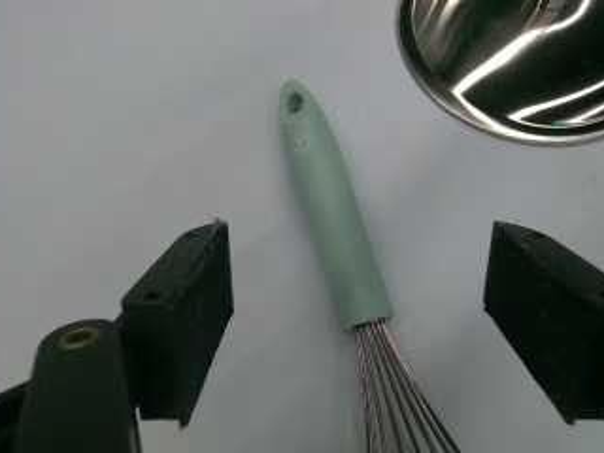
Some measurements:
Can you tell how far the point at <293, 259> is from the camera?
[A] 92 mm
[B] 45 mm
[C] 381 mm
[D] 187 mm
[D] 187 mm
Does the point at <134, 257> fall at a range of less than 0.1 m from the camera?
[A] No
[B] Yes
[A] No
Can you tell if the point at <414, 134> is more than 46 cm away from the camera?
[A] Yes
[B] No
[B] No
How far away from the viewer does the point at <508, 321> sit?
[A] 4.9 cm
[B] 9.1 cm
[B] 9.1 cm
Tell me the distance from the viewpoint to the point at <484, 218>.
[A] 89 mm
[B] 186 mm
[B] 186 mm
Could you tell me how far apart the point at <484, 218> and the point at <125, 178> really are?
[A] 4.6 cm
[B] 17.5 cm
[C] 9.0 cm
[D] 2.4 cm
[B] 17.5 cm
